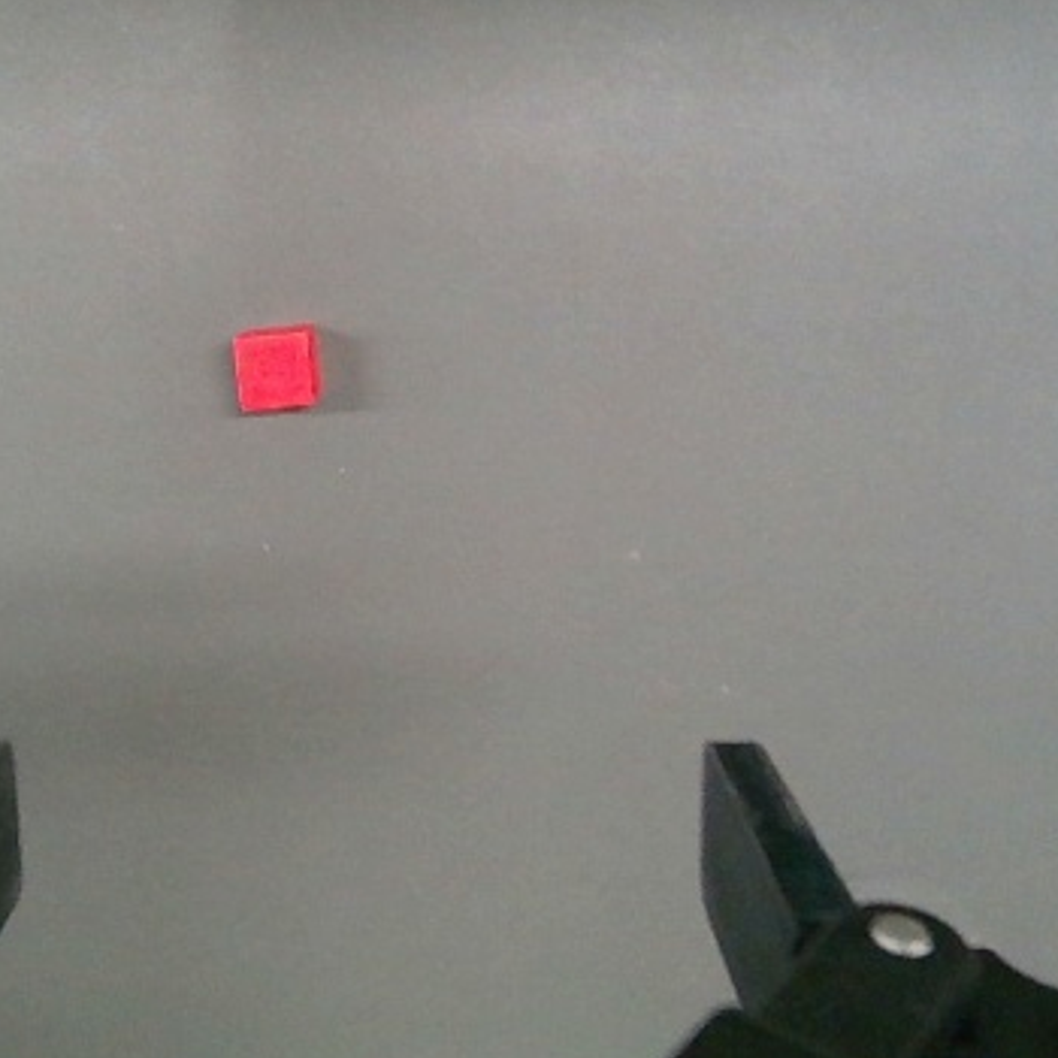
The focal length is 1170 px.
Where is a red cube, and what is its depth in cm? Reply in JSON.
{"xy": [276, 373], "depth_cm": 59.1}
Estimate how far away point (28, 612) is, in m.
0.61
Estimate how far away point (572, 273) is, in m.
0.59
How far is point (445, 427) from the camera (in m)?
0.60
